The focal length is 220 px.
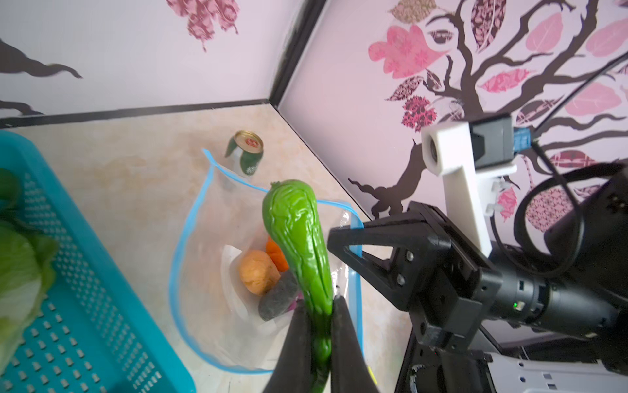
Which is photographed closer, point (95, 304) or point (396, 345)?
point (95, 304)

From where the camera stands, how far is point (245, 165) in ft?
1.330

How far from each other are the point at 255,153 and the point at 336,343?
0.367 m

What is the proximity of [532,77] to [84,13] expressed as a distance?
0.789 m

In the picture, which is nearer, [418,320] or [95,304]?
[418,320]

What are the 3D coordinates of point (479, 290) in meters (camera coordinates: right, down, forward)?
(0.097, 0.058, 0.131)

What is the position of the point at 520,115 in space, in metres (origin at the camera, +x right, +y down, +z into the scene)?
(0.421, -0.138, 0.453)

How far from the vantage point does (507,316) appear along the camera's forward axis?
0.160 m

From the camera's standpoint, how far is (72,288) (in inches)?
10.01

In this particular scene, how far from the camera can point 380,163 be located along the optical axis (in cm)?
65.4

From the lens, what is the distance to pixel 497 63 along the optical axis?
0.450 metres

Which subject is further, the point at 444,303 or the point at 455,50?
the point at 455,50

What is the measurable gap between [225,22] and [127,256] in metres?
0.487

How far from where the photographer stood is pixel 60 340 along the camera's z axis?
24.0 cm

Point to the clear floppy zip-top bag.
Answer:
(210,272)

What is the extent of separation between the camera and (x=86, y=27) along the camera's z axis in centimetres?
35.0

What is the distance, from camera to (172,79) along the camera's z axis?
0.499 m

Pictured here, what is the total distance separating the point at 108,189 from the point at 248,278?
258 millimetres

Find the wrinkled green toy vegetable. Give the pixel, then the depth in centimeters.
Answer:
[295, 231], 7.7 centimeters
